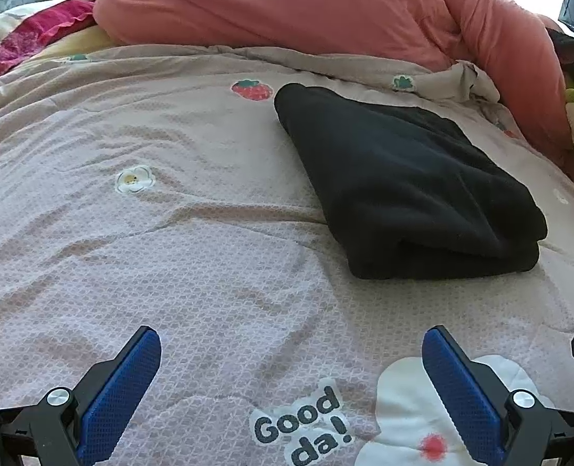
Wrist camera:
I'd like to know which is nearer the camera: the point at (237, 215) or the point at (324, 113).
The point at (237, 215) is the nearer one.
Can you see whether the point at (385, 28) or the point at (275, 459) is farther from the camera?
I'd go with the point at (385, 28).
Which is more close to camera, the point at (329, 83) or the point at (71, 332)?
The point at (71, 332) is closest.
Estimate depth: the point at (90, 19).
Close to 68.3 cm.
